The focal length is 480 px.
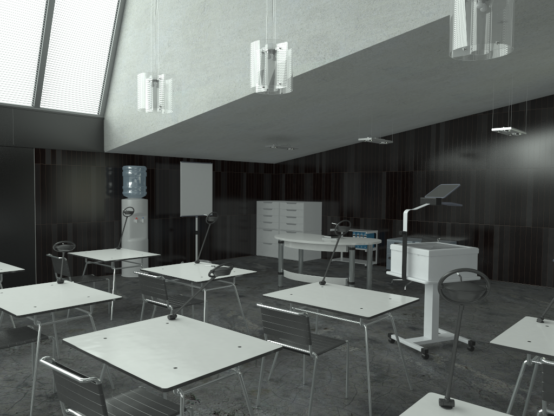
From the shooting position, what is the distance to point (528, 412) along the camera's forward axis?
3124 mm

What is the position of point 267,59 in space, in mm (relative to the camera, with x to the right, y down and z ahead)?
(-75, -1180, 3825)

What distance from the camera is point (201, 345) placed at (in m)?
2.38

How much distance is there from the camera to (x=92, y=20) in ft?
23.0

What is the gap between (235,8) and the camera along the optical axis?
18.5 ft

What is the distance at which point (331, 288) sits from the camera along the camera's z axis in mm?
3734

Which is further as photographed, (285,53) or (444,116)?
(444,116)

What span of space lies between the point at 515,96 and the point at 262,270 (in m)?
4.80

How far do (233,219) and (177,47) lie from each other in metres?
4.19

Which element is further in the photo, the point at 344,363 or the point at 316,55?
the point at 316,55

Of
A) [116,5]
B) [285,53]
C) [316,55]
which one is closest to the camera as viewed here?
[285,53]

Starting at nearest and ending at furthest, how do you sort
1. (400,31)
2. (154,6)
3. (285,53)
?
(285,53)
(400,31)
(154,6)

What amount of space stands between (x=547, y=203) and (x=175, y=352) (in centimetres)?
658

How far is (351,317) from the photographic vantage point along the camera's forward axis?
5355 millimetres

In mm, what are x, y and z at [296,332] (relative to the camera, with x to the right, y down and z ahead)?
(122, 770, 2961)

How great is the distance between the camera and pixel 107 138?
7578 mm

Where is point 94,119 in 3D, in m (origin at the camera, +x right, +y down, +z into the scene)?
(-2.86, -1.38, 7.53)

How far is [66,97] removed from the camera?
7.13 m

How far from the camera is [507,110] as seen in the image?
7.41 meters

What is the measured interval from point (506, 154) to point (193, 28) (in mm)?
5006

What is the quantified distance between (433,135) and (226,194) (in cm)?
406

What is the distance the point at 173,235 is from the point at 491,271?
213 inches

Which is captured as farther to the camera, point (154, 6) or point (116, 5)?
point (116, 5)
